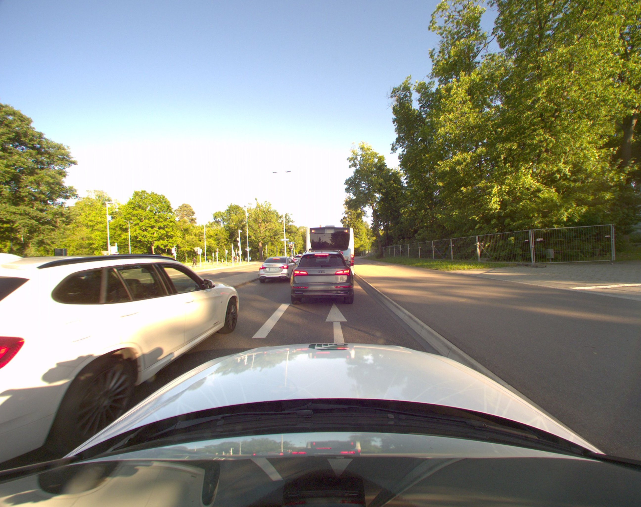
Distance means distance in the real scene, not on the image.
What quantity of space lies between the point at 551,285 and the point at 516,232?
9908 millimetres

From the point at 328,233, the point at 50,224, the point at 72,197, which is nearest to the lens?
the point at 328,233

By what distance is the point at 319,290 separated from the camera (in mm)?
6584

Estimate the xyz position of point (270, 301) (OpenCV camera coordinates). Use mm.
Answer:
(-1765, 1574, 7751)

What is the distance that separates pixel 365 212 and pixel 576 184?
95.8ft

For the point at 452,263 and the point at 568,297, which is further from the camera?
the point at 452,263

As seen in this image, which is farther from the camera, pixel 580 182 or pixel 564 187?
pixel 580 182

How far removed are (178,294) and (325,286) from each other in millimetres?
3954

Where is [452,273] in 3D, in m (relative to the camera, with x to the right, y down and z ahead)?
(6.61, 1.08, 12.40)

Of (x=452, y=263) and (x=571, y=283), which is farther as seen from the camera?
(x=452, y=263)

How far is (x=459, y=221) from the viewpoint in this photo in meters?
19.7

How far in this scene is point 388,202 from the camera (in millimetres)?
42009

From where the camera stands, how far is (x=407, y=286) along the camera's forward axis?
9.08m

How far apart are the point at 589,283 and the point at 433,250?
16.0m

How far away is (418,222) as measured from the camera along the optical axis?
114ft

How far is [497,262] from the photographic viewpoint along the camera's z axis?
14782mm

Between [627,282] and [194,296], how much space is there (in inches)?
453

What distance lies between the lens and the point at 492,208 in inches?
648

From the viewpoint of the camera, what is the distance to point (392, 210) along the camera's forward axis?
40736 mm

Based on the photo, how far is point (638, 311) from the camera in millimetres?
4410

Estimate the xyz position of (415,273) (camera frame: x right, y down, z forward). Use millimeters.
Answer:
(5132, 1181, 13662)

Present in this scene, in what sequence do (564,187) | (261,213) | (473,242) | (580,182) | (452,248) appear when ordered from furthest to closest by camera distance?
(261,213), (452,248), (473,242), (580,182), (564,187)

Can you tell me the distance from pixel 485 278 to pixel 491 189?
10.6 m
